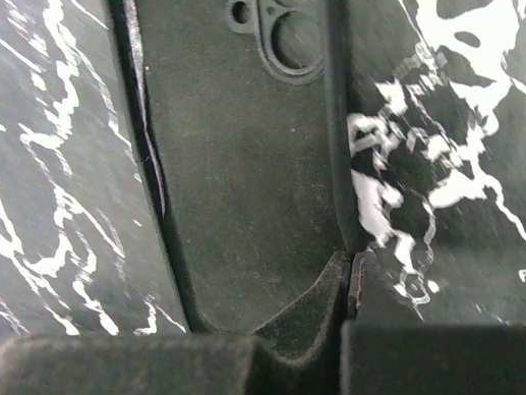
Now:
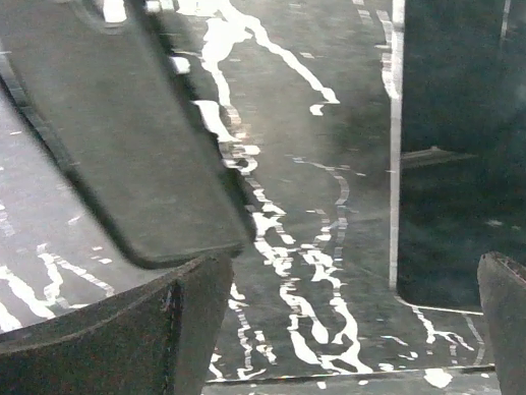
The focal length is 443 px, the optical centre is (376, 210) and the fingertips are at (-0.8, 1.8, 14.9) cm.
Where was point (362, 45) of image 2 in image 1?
out of view
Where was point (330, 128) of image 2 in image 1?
out of view
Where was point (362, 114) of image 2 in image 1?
out of view
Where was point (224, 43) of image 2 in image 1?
[454, 194]
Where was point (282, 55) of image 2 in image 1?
[514, 222]
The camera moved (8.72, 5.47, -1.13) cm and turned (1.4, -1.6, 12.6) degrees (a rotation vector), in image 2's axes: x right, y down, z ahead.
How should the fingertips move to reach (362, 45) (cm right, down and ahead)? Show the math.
Match in image 1: out of view, so can't triangulate
Estimated depth ≈ 15.8 cm
Right of the camera = (x - centre x) × depth / focal length = (362 - 376) × 15.8 / 443 = -0.5 cm
Down from the camera = (y - centre y) × depth / focal length = (45 - 210) × 15.8 / 443 = -5.9 cm
From the fingertips = (right, down, depth) - fingertips = (-0.5, -5.9, 15.8) - (-0.8, 1.8, 14.9) = (0.3, -7.7, 0.9) cm
If I closed now, would that point be between the fingertips? no
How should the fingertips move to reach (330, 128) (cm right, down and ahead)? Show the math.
Match in image 1: out of view, so can't triangulate
Estimated depth ≈ 17.7 cm
Right of the camera = (x - centre x) × depth / focal length = (330 - 376) × 17.7 / 443 = -1.8 cm
Down from the camera = (y - centre y) × depth / focal length = (128 - 210) × 17.7 / 443 = -3.3 cm
From the fingertips = (right, down, depth) - fingertips = (-1.8, -3.3, 17.7) - (-0.8, 1.8, 14.9) = (-1.0, -5.1, 2.8) cm
If I closed now, would that point be between the fingertips? no
